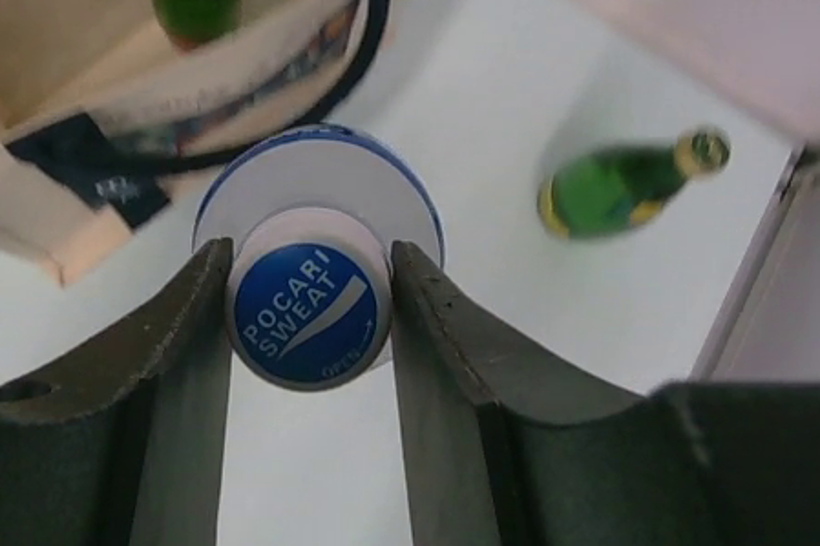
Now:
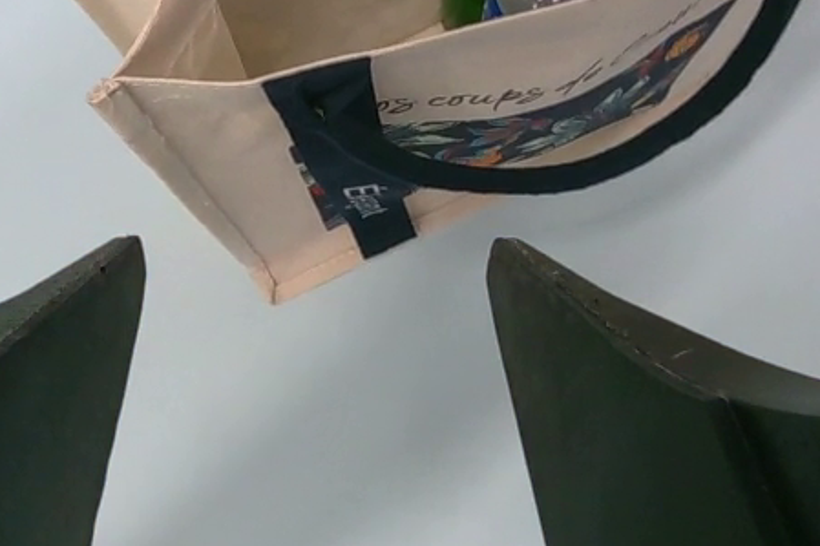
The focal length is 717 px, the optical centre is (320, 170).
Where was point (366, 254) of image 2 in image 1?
[132, 225]
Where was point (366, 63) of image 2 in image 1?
[82, 116]
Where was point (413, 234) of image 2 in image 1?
[168, 200]
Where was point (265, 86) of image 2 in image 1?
[5, 146]
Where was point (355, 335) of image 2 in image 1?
[138, 293]
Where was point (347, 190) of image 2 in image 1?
[99, 185]
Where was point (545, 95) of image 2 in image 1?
[233, 87]
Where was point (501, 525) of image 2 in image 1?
[280, 406]
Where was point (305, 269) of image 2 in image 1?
[84, 250]
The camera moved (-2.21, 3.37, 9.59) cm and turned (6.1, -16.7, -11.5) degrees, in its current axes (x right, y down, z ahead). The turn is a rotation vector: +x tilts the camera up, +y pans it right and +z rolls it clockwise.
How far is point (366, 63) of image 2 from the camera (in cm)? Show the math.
Same point in image 1: (82, 116)
Lens distortion: small
Corrected for the turn = (82, 116) rotated by (-6.1, 16.7, 11.5) degrees = (306, 170)
Parallax in y = 170 - 63 = 107 px
Pixels from centre = 170 - 170 = 0 px
Depth = (focal length × move down - pixels from centre × move ahead) / parallax = (717 × 3.37 - 0 × 9.59) / 107 = (2416.29 - 0) / 107 = 2416.29 / 107 = 22.6 cm
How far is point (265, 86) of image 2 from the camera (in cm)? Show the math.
Same point in image 1: (5, 146)
Lens distortion: small
Corrected for the turn = (5, 146) rotated by (-6.1, 16.7, 11.5) degrees = (234, 184)
Parallax in y = 184 - 86 = 98 px
Pixels from centre = 184 - 170 = 14 px
Depth = (focal length × move down - pixels from centre × move ahead) / parallax = (717 × 3.37 - 14 × 9.59) / 98 = (2416.29 - 134.26) / 98 = 2282.03 / 98 = 23.3 cm
